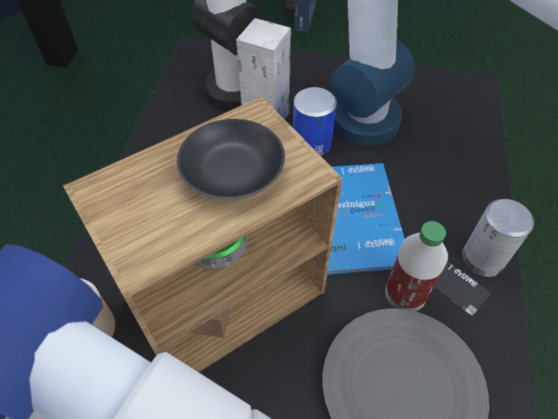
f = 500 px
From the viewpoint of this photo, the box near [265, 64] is 83.9 cm away.
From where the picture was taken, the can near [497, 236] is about 70.0 cm away.
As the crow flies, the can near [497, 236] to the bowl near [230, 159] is 39.9 cm.
